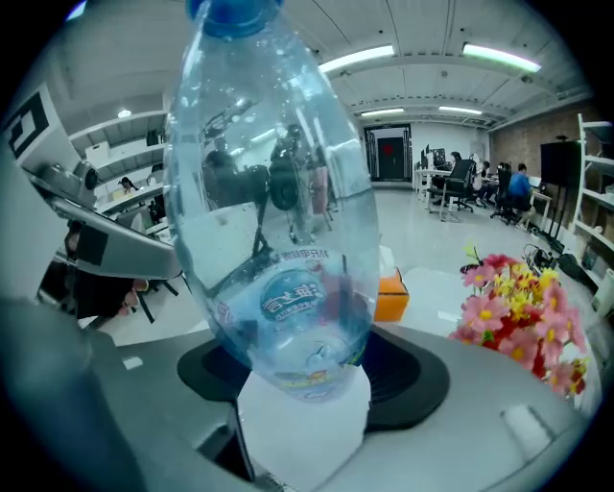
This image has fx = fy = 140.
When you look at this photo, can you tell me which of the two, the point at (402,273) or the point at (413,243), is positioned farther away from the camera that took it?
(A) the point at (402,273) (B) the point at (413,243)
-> (B) the point at (413,243)
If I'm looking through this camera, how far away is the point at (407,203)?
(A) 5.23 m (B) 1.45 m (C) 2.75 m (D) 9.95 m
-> (C) 2.75 m
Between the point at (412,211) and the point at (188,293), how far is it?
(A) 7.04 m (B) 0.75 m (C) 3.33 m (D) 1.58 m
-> (C) 3.33 m
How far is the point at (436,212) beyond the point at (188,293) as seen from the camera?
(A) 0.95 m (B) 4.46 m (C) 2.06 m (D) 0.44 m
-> (A) 0.95 m
